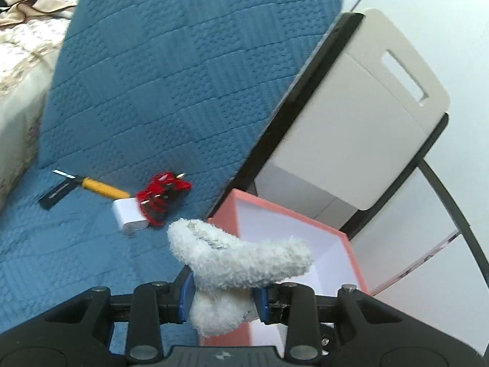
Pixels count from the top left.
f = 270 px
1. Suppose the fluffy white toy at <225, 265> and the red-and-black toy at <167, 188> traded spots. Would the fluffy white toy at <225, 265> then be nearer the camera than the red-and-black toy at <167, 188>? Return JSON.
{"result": "no"}
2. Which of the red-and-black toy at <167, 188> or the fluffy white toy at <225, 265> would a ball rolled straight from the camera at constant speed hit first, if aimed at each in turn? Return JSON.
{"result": "the fluffy white toy"}
